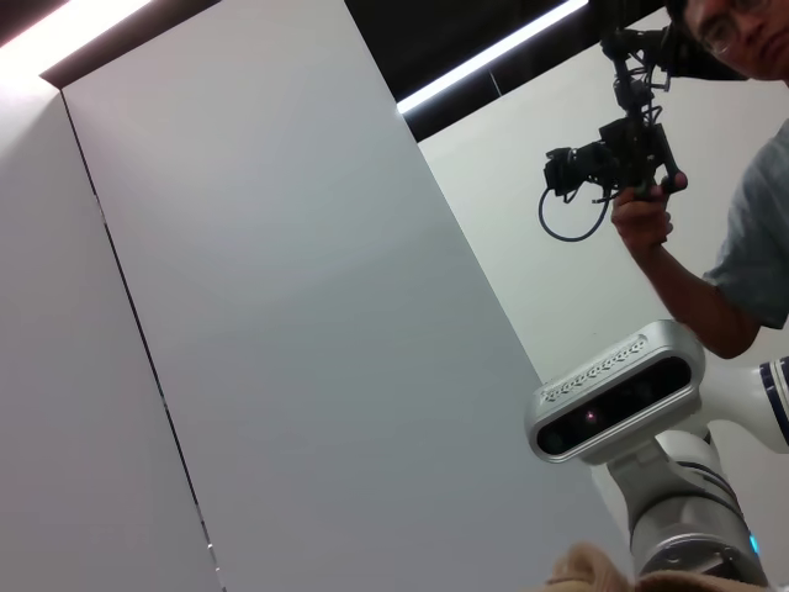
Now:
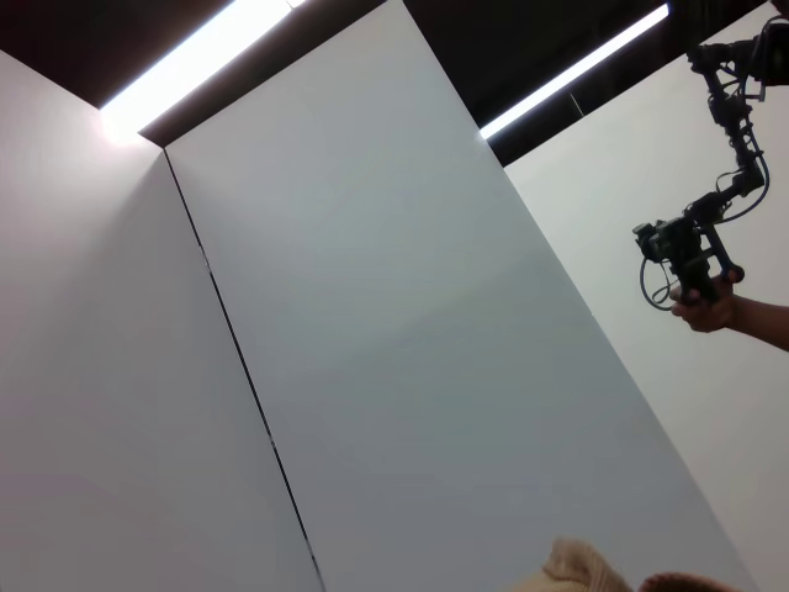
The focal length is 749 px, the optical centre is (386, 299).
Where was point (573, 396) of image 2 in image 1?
[468, 365]
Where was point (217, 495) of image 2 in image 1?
[101, 453]
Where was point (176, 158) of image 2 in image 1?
[74, 101]
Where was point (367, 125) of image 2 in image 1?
[279, 81]
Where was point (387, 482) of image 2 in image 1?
[281, 445]
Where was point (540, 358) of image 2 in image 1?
[439, 326]
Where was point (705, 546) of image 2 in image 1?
[582, 511]
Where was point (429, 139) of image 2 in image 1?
[341, 102]
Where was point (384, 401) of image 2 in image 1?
[282, 364]
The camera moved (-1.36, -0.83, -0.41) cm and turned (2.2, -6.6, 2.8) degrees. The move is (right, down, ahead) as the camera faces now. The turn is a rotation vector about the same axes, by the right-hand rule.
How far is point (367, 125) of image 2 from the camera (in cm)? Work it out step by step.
In image 1: (279, 81)
Lens distortion: small
Without the rotation = (279, 81) rotated by (-2.2, 6.6, -2.8) degrees = (357, 117)
Parallax in x = 357 − 367 = -10 px
Pixels from centre = 357 − 386 = -29 px
Depth = (focal length × move right − pixels from centre × move ahead) / parallax = (749 × (-1.36) − (-29) × (-0.41)) / (-10) = (-1018.64 − 11.89) / (-10) = -1030.53 / (-10) = 103.1 cm
